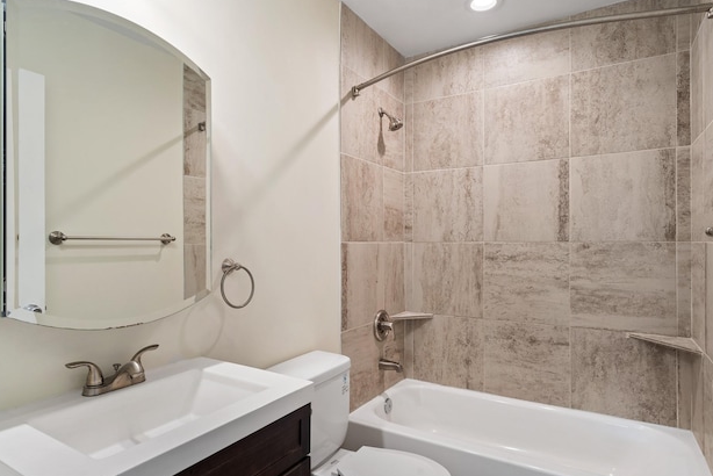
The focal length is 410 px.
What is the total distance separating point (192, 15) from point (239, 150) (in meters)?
0.46

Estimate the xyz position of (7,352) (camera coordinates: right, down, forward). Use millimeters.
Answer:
(-807, 265, 950)

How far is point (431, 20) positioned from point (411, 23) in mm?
114

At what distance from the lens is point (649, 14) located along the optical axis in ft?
5.26

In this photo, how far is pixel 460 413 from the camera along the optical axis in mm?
2427

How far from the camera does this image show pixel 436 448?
1.84 m

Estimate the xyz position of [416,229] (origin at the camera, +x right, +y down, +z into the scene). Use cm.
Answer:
(39, -6, 269)

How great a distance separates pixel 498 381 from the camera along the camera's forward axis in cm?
243

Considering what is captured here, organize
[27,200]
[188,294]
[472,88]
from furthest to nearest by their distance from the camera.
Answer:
[472,88]
[188,294]
[27,200]

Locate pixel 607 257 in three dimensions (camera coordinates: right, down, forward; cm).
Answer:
(132, 10, 213)

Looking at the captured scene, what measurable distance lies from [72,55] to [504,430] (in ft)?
8.32

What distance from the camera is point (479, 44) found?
6.01 ft

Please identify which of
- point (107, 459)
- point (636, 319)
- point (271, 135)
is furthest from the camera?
point (636, 319)

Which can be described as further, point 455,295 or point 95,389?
point 455,295

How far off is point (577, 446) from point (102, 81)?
2584 mm

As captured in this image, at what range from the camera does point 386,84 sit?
2546 millimetres

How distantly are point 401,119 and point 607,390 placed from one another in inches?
77.7

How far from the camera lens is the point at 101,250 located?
111 cm

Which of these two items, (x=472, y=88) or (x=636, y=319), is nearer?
(x=636, y=319)

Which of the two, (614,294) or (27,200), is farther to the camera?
(614,294)

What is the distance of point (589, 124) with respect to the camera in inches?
85.4

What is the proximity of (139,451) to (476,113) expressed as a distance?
2.36 metres

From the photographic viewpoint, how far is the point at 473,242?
250cm
